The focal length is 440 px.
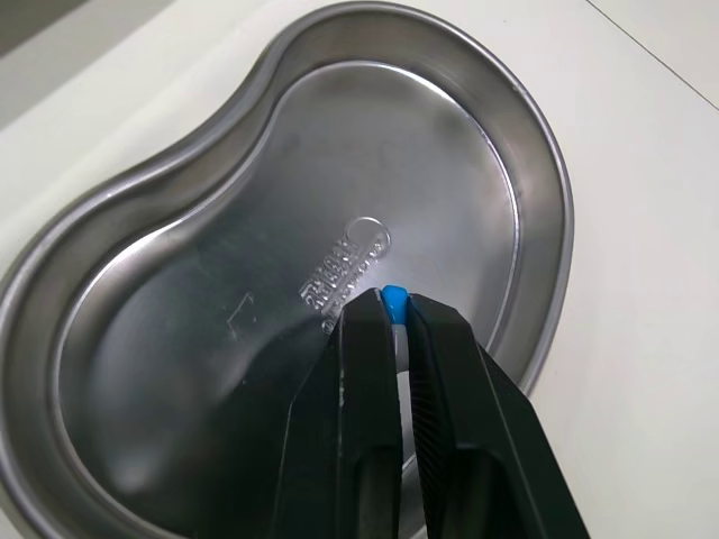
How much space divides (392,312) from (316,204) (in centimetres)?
5.5

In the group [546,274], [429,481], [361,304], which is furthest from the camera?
[546,274]

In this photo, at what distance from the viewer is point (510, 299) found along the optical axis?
0.140m

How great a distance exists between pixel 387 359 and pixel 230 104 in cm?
8.7

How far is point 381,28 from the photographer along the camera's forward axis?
150 mm

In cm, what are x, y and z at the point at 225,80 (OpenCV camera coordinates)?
(-4.3, -6.3, 14.1)

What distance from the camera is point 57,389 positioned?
3.94 inches

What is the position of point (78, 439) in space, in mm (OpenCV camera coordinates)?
(-63, 37, 99)

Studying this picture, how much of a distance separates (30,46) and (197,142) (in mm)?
63

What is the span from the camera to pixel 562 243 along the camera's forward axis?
14.2 cm

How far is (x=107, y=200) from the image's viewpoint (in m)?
0.101

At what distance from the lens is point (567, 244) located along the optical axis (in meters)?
0.143

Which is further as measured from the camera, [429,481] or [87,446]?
[87,446]

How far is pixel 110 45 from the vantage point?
0.437ft

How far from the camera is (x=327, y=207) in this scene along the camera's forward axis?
0.138m

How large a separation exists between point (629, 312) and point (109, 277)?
179 millimetres

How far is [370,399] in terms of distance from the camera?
0.062 m

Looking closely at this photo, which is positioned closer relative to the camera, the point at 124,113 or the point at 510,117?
the point at 124,113

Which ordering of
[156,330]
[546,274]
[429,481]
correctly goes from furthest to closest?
[546,274] > [156,330] > [429,481]

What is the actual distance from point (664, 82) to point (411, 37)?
0.163 meters

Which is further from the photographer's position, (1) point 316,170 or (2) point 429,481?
(1) point 316,170

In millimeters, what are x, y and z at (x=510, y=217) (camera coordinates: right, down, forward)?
(54, -20, 153)

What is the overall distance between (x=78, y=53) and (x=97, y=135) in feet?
0.090
